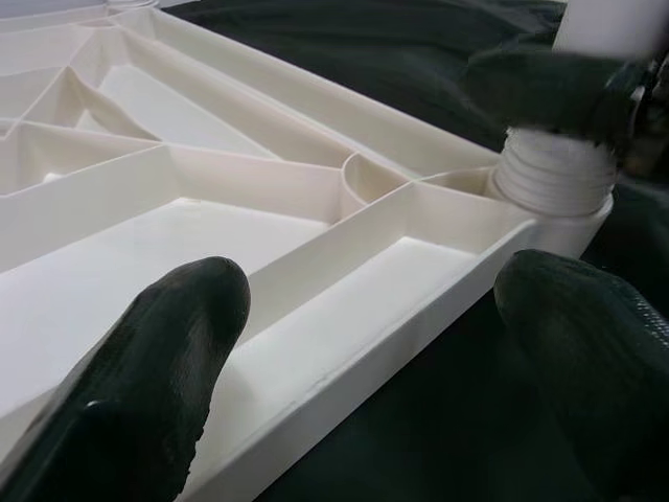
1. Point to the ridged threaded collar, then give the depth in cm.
(554,173), 15 centimetres
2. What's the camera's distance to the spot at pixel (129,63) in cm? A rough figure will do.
Somewhere near 34 centimetres.
